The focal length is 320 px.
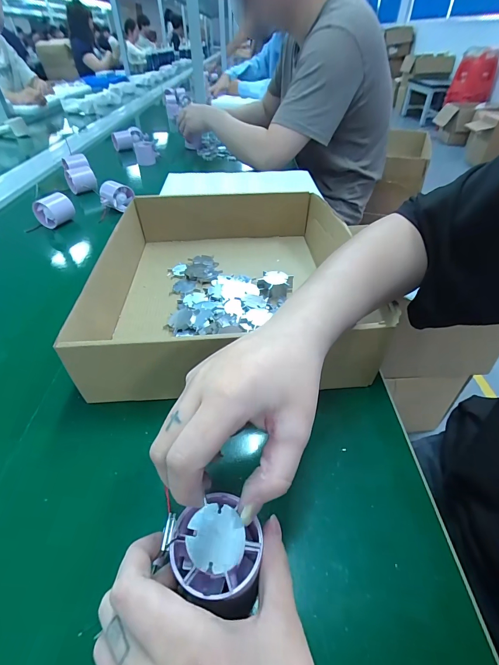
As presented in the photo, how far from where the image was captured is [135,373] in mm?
302

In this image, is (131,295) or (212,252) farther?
(212,252)

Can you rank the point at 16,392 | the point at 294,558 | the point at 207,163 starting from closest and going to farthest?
the point at 294,558
the point at 16,392
the point at 207,163

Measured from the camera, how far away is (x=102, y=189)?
738 millimetres

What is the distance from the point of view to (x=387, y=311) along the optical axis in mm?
326

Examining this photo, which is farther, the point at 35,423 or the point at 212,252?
the point at 35,423

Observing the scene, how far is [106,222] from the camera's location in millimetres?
725

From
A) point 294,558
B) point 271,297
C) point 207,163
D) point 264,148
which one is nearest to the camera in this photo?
point 294,558

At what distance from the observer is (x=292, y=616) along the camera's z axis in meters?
0.173

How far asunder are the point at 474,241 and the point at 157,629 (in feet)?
1.112

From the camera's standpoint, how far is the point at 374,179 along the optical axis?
3.296ft

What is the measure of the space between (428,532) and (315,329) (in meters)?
0.175

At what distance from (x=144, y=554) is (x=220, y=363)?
0.111m

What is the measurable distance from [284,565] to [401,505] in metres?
0.115

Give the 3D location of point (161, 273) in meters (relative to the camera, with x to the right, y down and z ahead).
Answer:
(-0.134, -0.090, 0.496)

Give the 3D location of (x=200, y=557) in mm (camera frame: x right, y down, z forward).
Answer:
(-26, 120, 174)

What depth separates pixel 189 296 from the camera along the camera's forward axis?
0.443m

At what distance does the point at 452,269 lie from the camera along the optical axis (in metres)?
0.298

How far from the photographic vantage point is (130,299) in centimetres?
45.0

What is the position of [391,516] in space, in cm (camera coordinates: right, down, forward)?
(10.8, 14.0, 24.7)

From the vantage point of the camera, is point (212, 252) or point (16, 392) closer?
point (212, 252)

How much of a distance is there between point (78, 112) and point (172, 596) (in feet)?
7.468

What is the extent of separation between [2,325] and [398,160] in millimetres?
1441
